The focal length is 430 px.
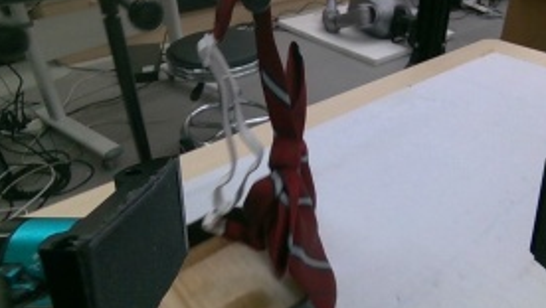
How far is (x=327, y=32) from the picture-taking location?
2.562 metres

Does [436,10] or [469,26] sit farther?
[469,26]

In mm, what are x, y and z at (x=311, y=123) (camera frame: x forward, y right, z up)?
(489, 45, 35)

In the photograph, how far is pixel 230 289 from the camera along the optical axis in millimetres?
272

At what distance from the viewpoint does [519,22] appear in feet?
6.694

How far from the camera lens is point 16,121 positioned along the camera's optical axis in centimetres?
177.5

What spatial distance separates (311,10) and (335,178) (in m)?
2.845

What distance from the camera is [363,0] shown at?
242.3cm

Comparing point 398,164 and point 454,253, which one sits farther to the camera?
point 398,164

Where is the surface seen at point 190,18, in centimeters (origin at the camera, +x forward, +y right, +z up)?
(264.8, -48.4, 81.5)

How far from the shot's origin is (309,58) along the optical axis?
231.5 centimetres

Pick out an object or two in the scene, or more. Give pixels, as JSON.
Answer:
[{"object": "bow tie", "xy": [289, 188]}]

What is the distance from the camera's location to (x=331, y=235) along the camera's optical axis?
1.041ft

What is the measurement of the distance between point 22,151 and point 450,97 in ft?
5.172

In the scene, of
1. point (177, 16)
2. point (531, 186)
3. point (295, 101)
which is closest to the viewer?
point (295, 101)

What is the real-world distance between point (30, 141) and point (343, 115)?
5.132ft

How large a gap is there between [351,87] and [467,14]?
1.533 meters

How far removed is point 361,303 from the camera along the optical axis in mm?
266
